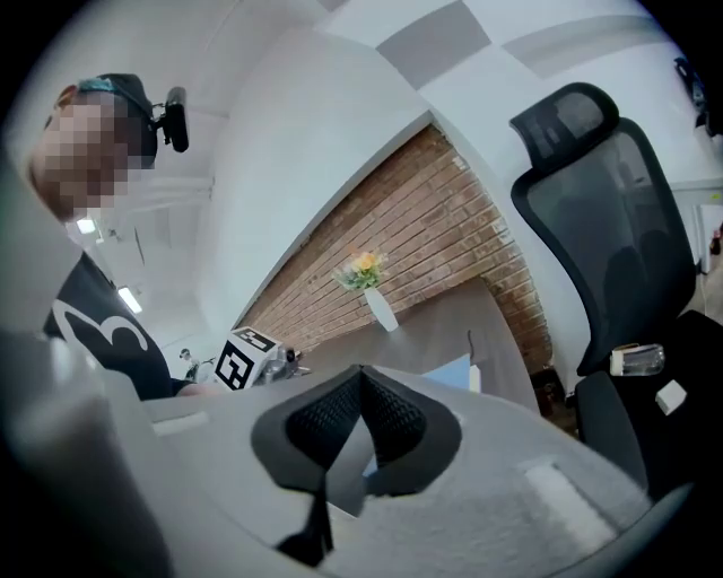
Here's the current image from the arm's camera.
(1) nearer the camera? pixel (258,213) or pixel (250,303)
Solution: Looks like pixel (258,213).
(2) farther from camera: pixel (298,295) or pixel (504,212)?
Solution: Pixel (298,295), by depth.
(3) Distance of pixel (504,212) relative to pixel (243,185)? In meters, please. Round it.
Solution: Looks like 1.65 m.
(4) From this vantage point, how far off is pixel (243,185)? In meters, please. Round it.
Solution: Its depth is about 1.07 m.
(5) Find the real distance, not the image one, between pixel (427,210) and pixel (298,295). In meters, please. Round it.
Solution: The distance is about 1.06 m.
(6) Range to pixel (237,189)? In meters, please. Round it.
Solution: Roughly 1.12 m from the viewpoint.
(7) what is distance of pixel (427,210) to the camera
In meters, please. Round it.
Solution: I'd say 0.69 m.
(8) Give an estimate of the distance between pixel (250,303) and pixel (237,189). In meters, please. Round it.
Solution: ~1.10 m
